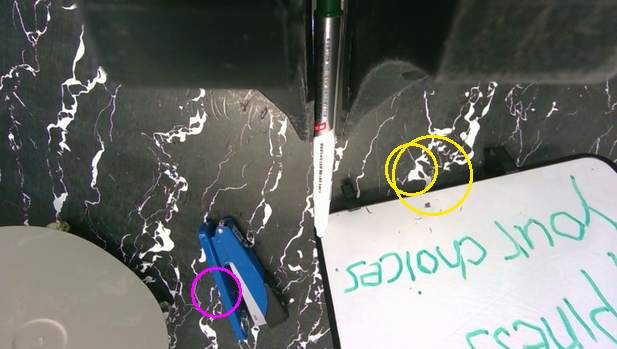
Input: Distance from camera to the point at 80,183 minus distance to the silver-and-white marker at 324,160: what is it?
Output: 8.1 inches.
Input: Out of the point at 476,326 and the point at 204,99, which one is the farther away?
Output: The point at 204,99.
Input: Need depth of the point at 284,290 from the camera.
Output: 15.4 inches.
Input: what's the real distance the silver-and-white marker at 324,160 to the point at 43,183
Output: 14.7 inches.
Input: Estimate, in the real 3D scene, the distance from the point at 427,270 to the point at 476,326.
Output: 2.1 inches.
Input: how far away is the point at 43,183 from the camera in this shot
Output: 14.0 inches.
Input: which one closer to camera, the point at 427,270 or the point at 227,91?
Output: The point at 427,270.
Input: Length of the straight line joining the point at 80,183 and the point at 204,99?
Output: 7.0 inches.
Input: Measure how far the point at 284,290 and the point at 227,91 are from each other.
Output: 9.7 inches.
